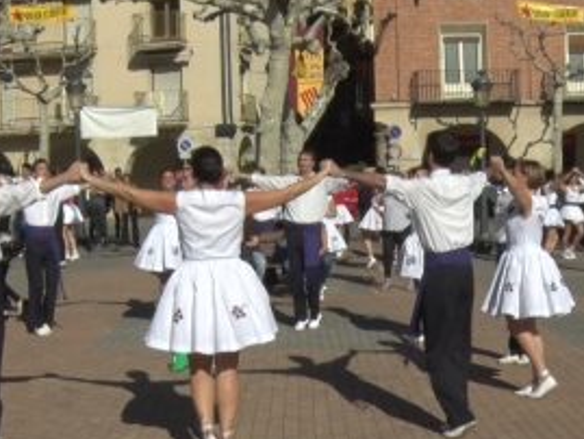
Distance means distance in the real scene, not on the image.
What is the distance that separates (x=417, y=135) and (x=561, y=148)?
459 cm

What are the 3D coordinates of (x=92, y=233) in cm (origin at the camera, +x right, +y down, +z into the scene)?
(-457, 32, 2959)

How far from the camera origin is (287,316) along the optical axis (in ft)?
49.1

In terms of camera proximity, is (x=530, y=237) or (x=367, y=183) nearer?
(x=367, y=183)

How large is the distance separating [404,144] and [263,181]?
29.2 metres

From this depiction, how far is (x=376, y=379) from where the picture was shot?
10312 millimetres

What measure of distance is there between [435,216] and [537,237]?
6.72ft

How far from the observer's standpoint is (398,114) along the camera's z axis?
41718mm

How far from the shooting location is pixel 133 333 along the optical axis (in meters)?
13.3

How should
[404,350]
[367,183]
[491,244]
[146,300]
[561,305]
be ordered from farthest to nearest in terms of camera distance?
[491,244], [146,300], [404,350], [561,305], [367,183]

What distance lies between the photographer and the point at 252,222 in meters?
14.1

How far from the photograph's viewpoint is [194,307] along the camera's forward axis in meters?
7.14

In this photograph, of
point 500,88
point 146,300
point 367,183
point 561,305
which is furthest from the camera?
point 500,88

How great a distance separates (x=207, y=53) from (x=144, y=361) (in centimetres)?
3344

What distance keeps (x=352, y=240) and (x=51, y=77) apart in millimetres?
19008

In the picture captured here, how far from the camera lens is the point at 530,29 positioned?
136 feet

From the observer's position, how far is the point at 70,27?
148 ft

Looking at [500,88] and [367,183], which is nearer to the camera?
[367,183]

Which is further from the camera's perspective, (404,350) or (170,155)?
(170,155)

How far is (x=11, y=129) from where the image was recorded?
149 feet

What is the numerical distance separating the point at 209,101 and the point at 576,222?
21.7 metres

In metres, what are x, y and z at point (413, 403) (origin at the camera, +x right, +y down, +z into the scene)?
(0.86, 1.30, 9.23)

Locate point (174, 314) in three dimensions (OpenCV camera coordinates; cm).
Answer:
(-65, 53, 719)
